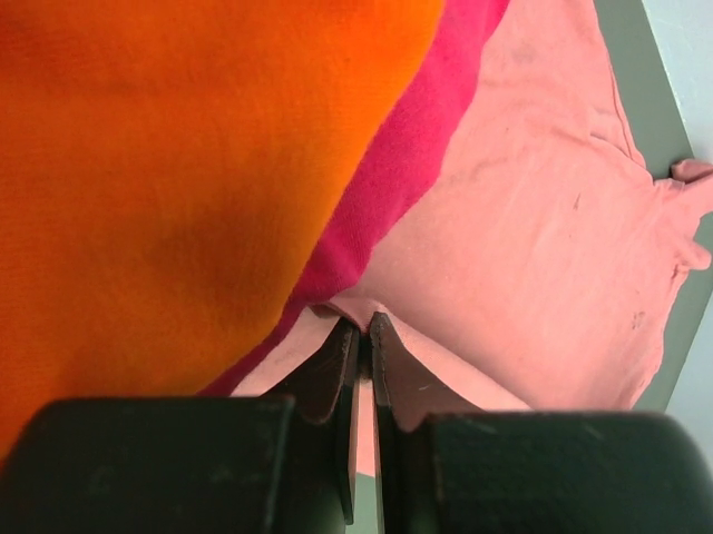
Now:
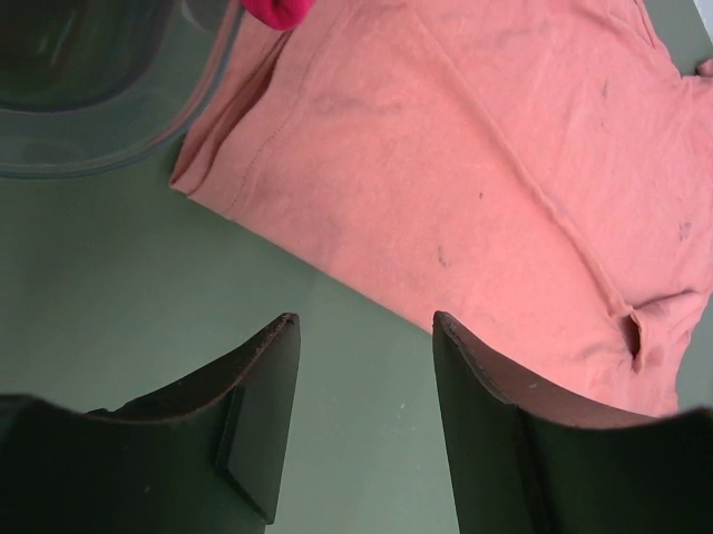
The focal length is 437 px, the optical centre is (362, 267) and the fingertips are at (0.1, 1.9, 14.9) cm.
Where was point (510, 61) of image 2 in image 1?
[483, 191]
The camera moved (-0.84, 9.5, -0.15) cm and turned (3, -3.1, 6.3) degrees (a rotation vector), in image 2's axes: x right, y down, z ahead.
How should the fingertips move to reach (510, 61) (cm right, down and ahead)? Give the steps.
Match in image 1: (483, 191)
Lens distortion: small
With the camera's turn undone = (483, 191) rotated by (-3, 3.1, -6.3) degrees = (500, 199)
Parallax in y = 199 - 61 = 138 px
Pixels from centre = 199 - 267 = -68 px
Depth = (focal length * move down - pixels from centre * move ahead) / parallax = (437 * 9.5 - (-68) * (-0.15)) / 138 = (4151.5 - 10.2) / 138 = 4141.3 / 138 = 30.0 cm
Right of the camera ≈ 10.3 cm
Down from the camera ≈ -14.3 cm
Offset = (right, down, depth) - fingertips = (10.3, -14.3, 30.0) - (0.1, 1.9, 14.9) = (10.2, -16.2, 15.1) cm
Between the fingers? no
